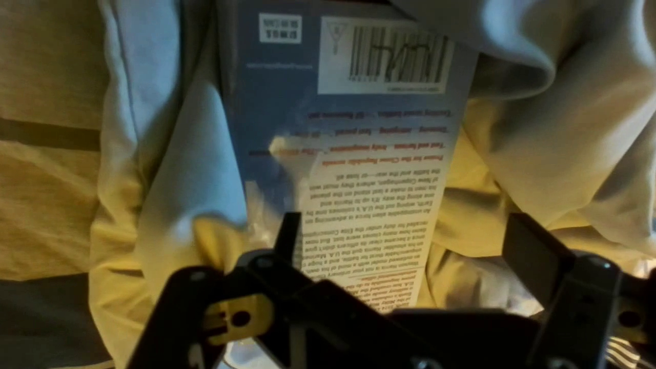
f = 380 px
What margin of depth does point x=345, y=195 have over point x=371, y=56? No need to be exact. Spell it out. Three centimetres.
What margin of depth does the book at x=369, y=205 have over point x=619, y=313? No need to be exact. Spell it out. Seven centimetres.
What margin of depth does point x=629, y=204 have over point x=551, y=293? No need to be exact. Spell it out. Six centimetres.
Is the distance from the camera to point x=148, y=81 greater than the distance to point x=373, y=205? No.
What distance is there between point x=619, y=313 and point x=373, y=205? No need to be exact. Spell it out. Ten centimetres.
